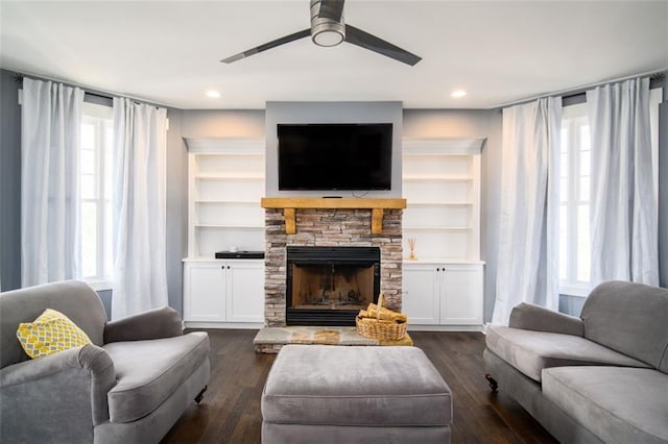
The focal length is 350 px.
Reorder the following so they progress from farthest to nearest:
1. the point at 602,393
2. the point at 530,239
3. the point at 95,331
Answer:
the point at 530,239 → the point at 95,331 → the point at 602,393

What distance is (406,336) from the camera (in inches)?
139

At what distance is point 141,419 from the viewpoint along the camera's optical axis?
173 cm

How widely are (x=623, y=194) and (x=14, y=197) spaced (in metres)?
5.51

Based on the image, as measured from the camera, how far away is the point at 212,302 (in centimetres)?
420

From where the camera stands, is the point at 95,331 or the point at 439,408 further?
the point at 95,331

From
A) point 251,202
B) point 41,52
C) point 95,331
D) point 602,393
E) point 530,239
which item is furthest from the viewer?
point 251,202

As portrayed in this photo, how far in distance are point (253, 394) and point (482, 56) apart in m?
3.20

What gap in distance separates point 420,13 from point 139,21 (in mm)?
1857

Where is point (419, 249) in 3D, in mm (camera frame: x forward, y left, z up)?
(4543, -1106, -360)

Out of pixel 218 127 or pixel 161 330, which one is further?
pixel 218 127

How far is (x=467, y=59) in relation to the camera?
2.88 meters

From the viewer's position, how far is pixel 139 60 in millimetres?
2947

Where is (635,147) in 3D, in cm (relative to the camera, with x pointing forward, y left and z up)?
(312, -269, 67)

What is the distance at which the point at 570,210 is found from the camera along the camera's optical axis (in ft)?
12.1

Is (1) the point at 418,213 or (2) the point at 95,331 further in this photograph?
(1) the point at 418,213

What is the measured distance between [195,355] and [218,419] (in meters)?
0.44

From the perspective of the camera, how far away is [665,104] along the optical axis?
301 centimetres

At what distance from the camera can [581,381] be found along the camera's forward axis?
180 centimetres

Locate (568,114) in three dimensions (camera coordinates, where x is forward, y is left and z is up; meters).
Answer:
(3.65, -2.45, 1.13)

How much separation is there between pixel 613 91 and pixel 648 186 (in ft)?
3.06

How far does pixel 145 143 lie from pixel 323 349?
3.13 metres

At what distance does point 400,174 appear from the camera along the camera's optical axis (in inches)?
155
